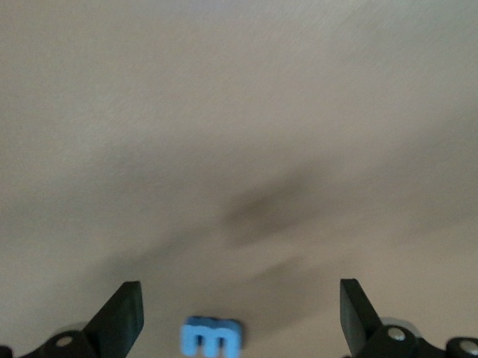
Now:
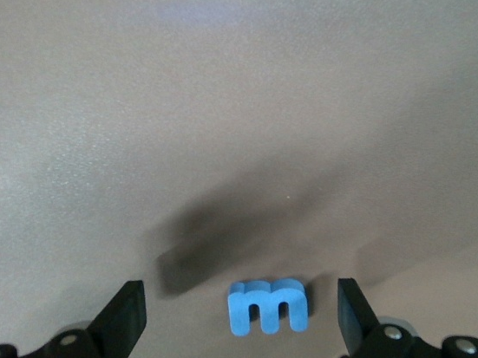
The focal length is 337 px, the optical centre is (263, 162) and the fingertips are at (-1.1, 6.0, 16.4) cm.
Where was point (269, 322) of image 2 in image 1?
[210, 350]
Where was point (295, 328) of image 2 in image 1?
[229, 357]
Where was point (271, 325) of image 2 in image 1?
[211, 352]
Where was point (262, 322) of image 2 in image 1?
[204, 350]
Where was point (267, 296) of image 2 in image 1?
[210, 331]
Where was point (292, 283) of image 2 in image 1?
[231, 324]
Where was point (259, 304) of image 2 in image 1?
[204, 336]
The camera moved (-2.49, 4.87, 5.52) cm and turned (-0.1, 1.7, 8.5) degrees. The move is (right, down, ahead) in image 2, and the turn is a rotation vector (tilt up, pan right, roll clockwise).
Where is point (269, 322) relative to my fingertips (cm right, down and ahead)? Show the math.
In image 1: (210, 350)
Lens distortion: small
With the camera's turn undone = (210, 350) rotated by (0.1, -1.7, -8.5) degrees = (228, 356)
Parallax in x = 228 - 269 = -41 px
Pixels from centre = 228 - 263 = -35 px
Depth = (focal length * move right - pixels from centre * move ahead) / parallax = (337 * (-2.49) - (-35) * 5.52) / (-41) = (-839.13 - (-193.2)) / (-41) = -645.93 / (-41) = 15.8 cm
Right of the camera = (x - centre x) * depth / focal length = (269 - 263) * 15.8 / 337 = 0.3 cm
Down from the camera = (y - centre y) * depth / focal length = (322 - 162) * 15.8 / 337 = 7.5 cm
Offset = (right, down, depth) - fingertips = (0.3, 7.5, 15.8) - (-1.1, 6.0, 16.4) = (1.4, 1.5, -0.6) cm
Would the fingertips close on that exact spot? maybe
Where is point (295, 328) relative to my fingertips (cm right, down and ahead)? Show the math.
In image 1: (229, 357)
Lens distortion: small
With the camera's turn undone = (229, 357) rotated by (0.1, -1.7, -8.5) degrees = (248, 360)
Parallax in x = 248 - 295 = -47 px
Pixels from centre = 248 - 263 = -15 px
Depth = (focal length * move right - pixels from centre * move ahead) / parallax = (337 * (-2.49) - (-15) * 5.52) / (-47) = (-839.13 - (-82.8)) / (-47) = -756.33 / (-47) = 16.1 cm
Right of the camera = (x - centre x) * depth / focal length = (295 - 263) * 16.1 / 337 = 1.5 cm
Down from the camera = (y - centre y) * depth / focal length = (328 - 162) * 16.1 / 337 = 7.9 cm
Offset = (right, down, depth) - fingertips = (1.5, 7.9, 16.1) - (-1.1, 6.0, 16.4) = (2.6, 1.9, -0.3) cm
Would the fingertips close on that exact spot? no
